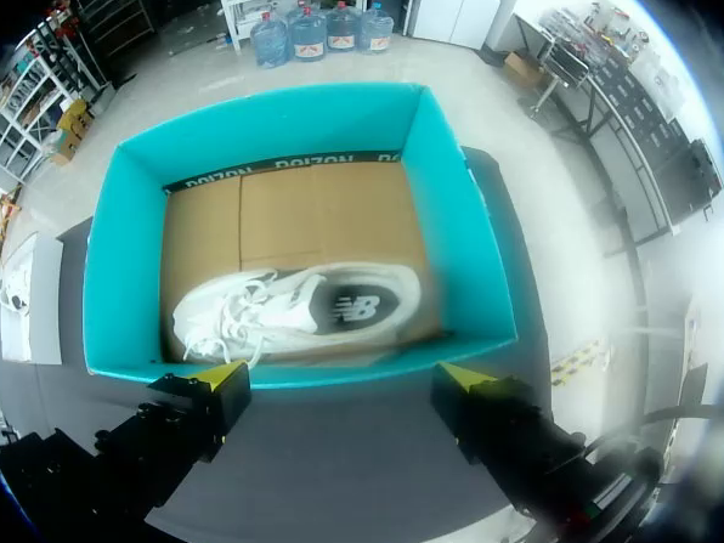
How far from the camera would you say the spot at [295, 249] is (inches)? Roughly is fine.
13 inches

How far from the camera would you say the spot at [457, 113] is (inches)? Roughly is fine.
58 inches

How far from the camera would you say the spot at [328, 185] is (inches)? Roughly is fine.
14 inches

